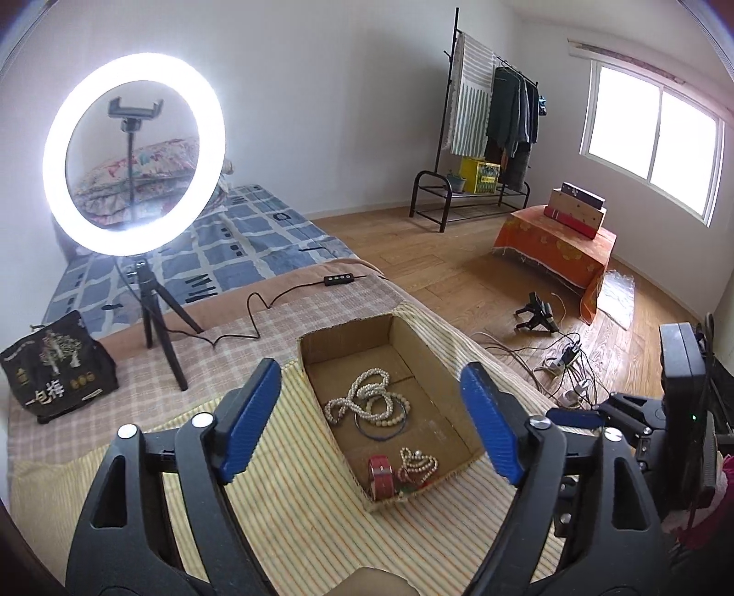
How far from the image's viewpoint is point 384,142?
1.853m

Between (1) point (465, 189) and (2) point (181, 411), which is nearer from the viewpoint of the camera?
(2) point (181, 411)

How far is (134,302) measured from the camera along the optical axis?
506mm

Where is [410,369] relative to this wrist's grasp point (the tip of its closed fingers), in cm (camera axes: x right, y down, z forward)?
(6.8, 9.2, 30.2)

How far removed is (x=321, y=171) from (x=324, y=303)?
1.403 metres

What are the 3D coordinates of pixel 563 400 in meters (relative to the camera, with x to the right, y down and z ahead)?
(0.661, 0.378, 0.733)

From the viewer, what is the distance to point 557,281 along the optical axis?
4.839ft

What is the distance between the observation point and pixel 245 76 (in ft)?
3.569

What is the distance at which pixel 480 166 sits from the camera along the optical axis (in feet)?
6.299

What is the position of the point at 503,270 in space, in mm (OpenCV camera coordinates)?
(786, -107, 1504)

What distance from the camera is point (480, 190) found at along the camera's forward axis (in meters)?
2.048

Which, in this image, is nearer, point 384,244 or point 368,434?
point 368,434

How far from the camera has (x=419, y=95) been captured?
5.803ft

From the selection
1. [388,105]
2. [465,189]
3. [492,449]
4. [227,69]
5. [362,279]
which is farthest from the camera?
[465,189]

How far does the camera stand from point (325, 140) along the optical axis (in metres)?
1.599

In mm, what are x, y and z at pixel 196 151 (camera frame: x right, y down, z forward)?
(-207, -167, 265)

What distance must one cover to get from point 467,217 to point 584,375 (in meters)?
1.676

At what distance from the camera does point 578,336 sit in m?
1.043

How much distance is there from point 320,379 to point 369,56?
1935mm

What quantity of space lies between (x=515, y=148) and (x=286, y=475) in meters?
2.382

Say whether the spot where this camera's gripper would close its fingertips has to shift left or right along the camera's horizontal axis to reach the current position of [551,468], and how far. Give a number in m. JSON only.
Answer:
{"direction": "right", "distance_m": 0.050}

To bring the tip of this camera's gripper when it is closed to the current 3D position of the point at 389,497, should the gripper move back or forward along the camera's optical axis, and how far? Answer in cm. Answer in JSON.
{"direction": "forward", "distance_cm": 9.4}

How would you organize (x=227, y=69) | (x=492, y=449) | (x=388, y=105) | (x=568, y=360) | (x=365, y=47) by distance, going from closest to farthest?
(x=492, y=449) → (x=568, y=360) → (x=227, y=69) → (x=365, y=47) → (x=388, y=105)

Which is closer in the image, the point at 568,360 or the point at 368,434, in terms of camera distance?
the point at 368,434

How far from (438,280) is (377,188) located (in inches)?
40.68

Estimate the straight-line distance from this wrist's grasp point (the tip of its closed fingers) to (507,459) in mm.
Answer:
78

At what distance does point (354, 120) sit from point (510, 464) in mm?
1946
